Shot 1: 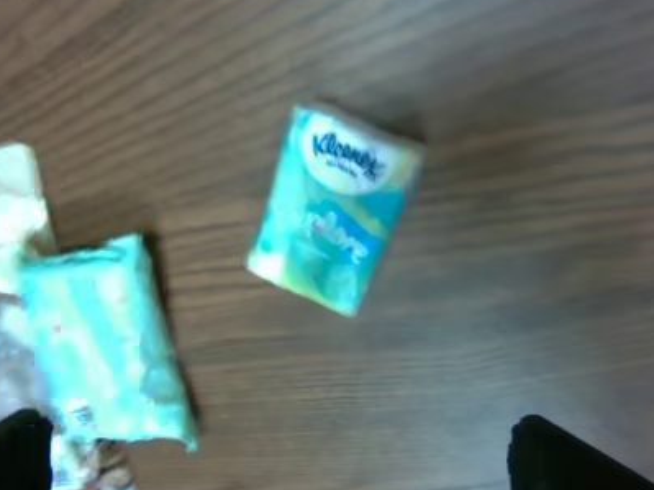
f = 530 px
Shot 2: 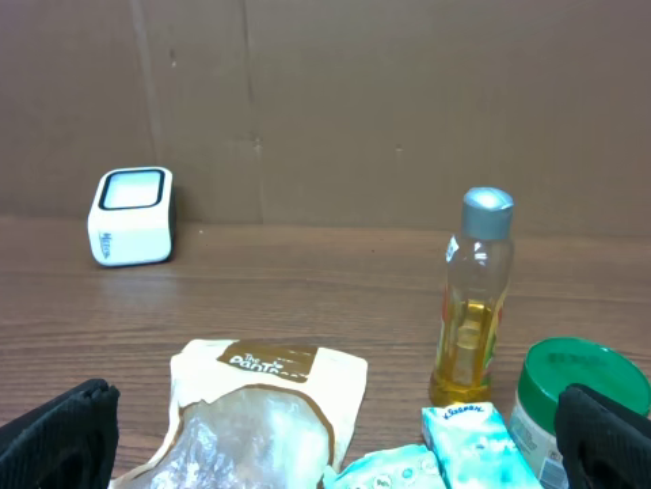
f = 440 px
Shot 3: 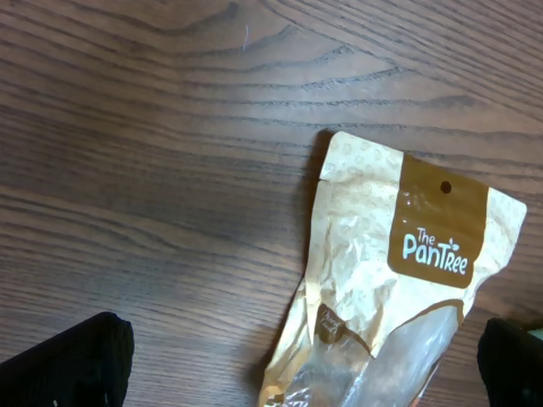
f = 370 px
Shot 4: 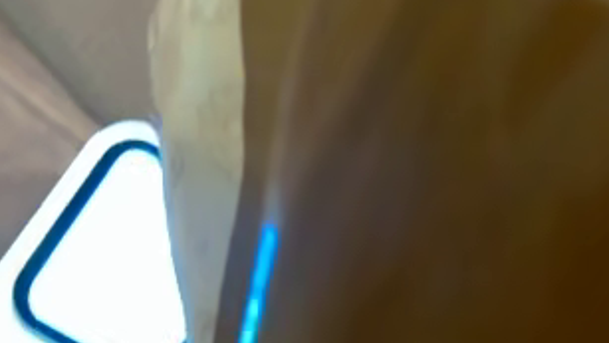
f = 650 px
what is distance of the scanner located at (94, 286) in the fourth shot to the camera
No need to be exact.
~249 mm
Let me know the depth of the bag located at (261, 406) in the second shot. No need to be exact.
~289 mm
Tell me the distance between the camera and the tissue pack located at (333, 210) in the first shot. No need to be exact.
~209 mm
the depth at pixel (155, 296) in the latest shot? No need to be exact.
~259 mm
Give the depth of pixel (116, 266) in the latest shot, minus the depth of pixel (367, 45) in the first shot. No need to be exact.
41 mm
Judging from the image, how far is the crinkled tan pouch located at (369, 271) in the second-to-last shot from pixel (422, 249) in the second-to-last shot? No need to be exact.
~34 mm
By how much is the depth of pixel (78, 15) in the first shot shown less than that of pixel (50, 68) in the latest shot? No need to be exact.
129 mm
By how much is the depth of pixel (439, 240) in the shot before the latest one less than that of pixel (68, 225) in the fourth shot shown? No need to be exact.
49 mm
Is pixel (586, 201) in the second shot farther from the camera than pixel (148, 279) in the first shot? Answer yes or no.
Yes
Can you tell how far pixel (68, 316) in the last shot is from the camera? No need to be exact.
~243 mm
